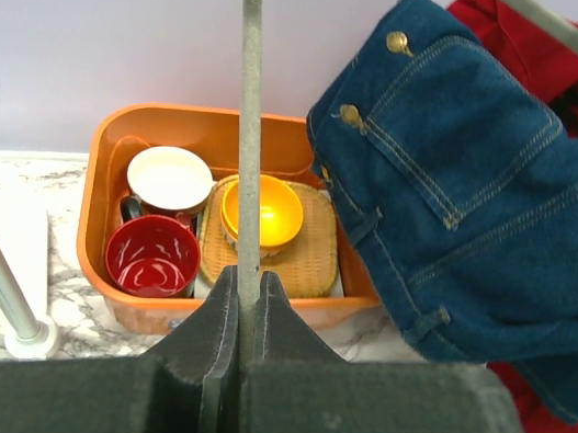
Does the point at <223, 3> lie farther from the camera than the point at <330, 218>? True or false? false
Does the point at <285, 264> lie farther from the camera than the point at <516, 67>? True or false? true
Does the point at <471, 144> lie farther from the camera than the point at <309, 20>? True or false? false
